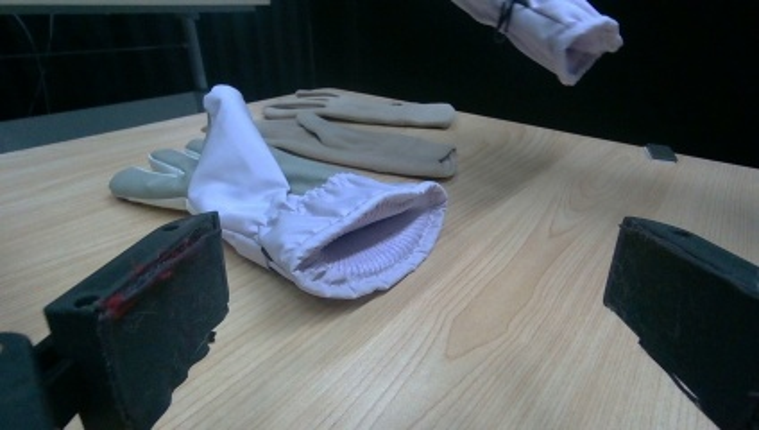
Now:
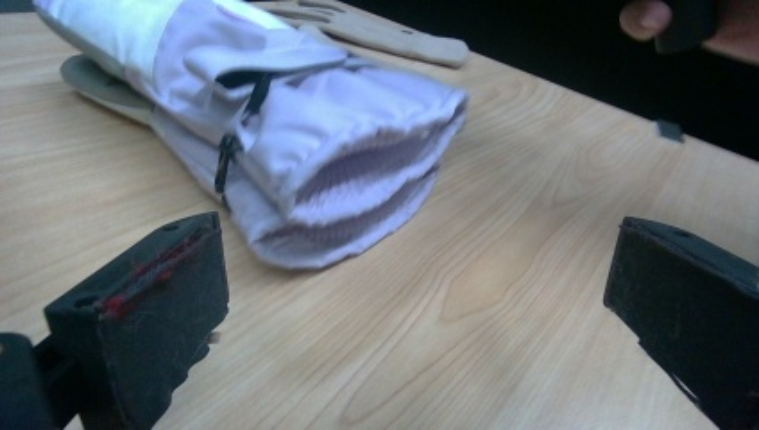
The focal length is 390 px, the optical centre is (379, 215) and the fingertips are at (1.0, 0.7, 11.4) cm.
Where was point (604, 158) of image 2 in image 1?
[597, 186]
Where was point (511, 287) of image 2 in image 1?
[514, 318]
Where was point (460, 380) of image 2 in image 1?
[471, 412]
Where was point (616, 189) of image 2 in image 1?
[613, 212]
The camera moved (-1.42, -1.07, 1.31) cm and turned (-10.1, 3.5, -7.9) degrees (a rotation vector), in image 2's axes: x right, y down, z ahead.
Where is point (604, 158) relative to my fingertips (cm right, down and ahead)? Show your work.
Same point in image 1: (597, 186)
Lens distortion: small
With the camera's turn undone = (597, 186) rotated by (10.1, -3.5, 7.9) degrees = (578, 146)
Disparity in x = 578 - 604 = -26 px
Pixels from centre = 578 - 379 = 199 px
Depth = (focal length * move right - pixels from centre * move ahead) / disparity = (390 * (-1.42) - 199 * 1.31) / (-26) = (-553.8 - 260.69) / (-26) = -814.49 / (-26) = 31.3 cm
Right of the camera = (x - centre x) * depth / focal length = (604 - 379) * 31.3 / 390 = 18.1 cm
Down from the camera = (y - centre y) * depth / focal length = (158 - 215) * 31.3 / 390 = -4.6 cm
Offset = (right, down, depth) - fingertips = (18.1, -4.6, 31.3) - (1.0, 0.7, 11.4) = (17.1, -5.3, 19.9) cm
Between the fingers? no
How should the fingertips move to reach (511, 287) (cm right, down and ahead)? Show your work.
Same point in image 1: (514, 318)
Lens distortion: small
With the camera's turn undone = (514, 318) rotated by (10.1, -3.5, 7.9) degrees = (474, 261)
Disparity in x = 474 - 511 = -37 px
Pixels from centre = 474 - 379 = 95 px
Depth = (focal length * move right - pixels from centre * move ahead) / disparity = (390 * (-1.42) - 95 * 1.31) / (-37) = (-553.8 - 124.45) / (-37) = -678.25 / (-37) = 18.3 cm
Right of the camera = (x - centre x) * depth / focal length = (511 - 379) * 18.3 / 390 = 6.2 cm
Down from the camera = (y - centre y) * depth / focal length = (287 - 215) * 18.3 / 390 = 3.4 cm
Offset = (right, down, depth) - fingertips = (6.2, 3.4, 18.3) - (1.0, 0.7, 11.4) = (5.2, 2.7, 6.9) cm
Between the fingers? no
